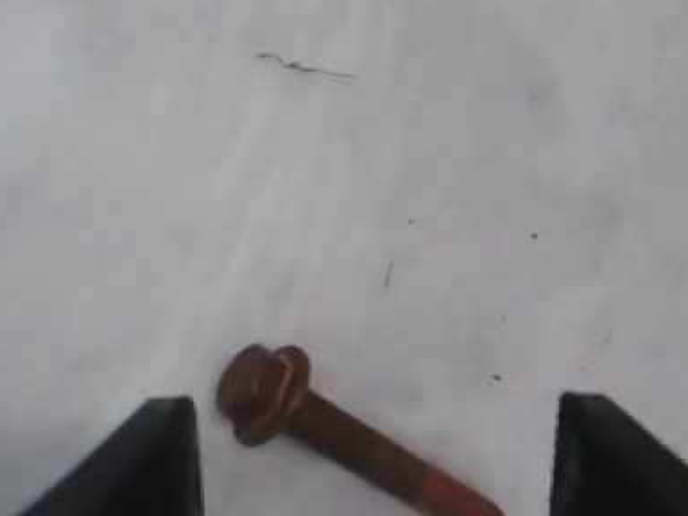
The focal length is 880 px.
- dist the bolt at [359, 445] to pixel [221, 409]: 29 millimeters
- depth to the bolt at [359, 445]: 182 millimeters
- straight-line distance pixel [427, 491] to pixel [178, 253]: 73 millimeters
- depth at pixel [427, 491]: 189 millimeters
